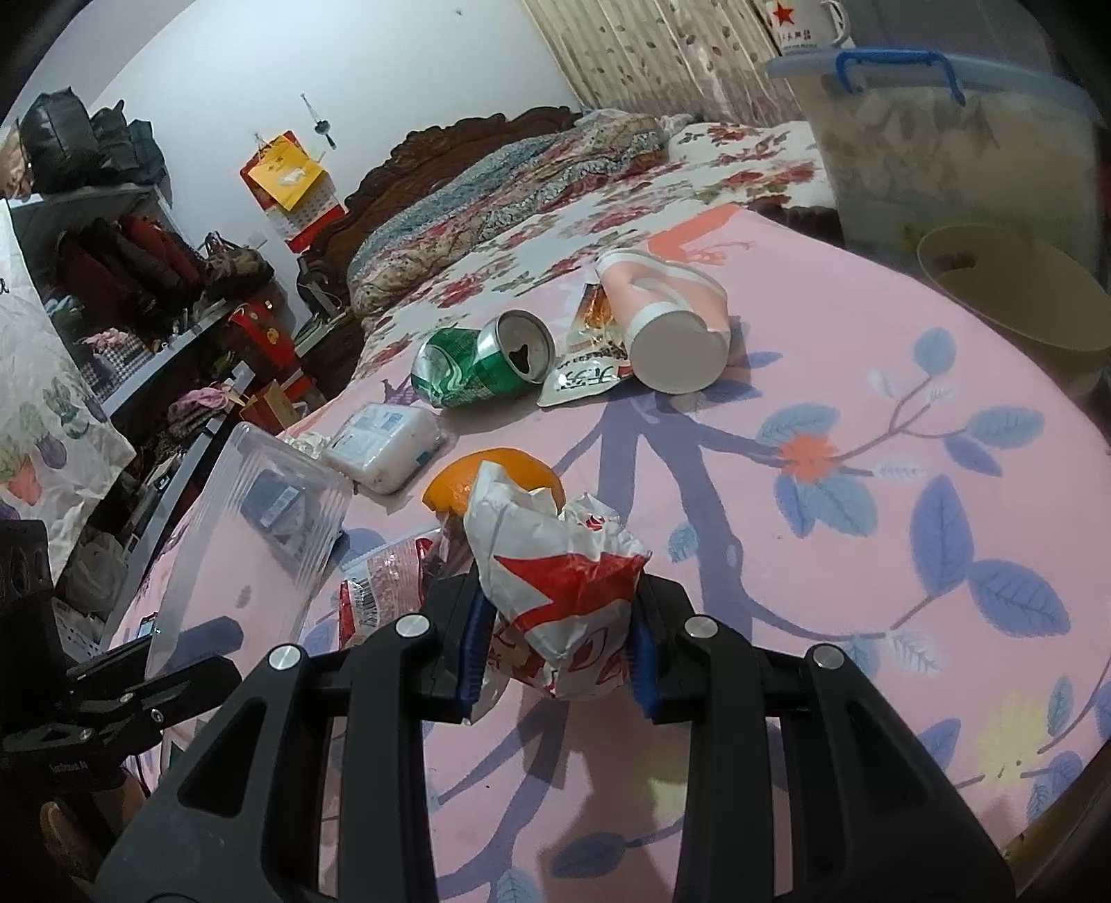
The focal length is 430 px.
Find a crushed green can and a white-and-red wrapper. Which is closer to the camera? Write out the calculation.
Crushed green can: at (503, 358), depth ≈ 27.0 cm
White-and-red wrapper: at (557, 575), depth ≈ 7.9 cm
Depths: 7.9 < 27.0
Closer to the camera: white-and-red wrapper
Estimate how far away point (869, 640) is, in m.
0.101
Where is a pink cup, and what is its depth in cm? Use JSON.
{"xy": [669, 308], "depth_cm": 19.8}
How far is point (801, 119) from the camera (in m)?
0.858
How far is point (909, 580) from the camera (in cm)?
10.5
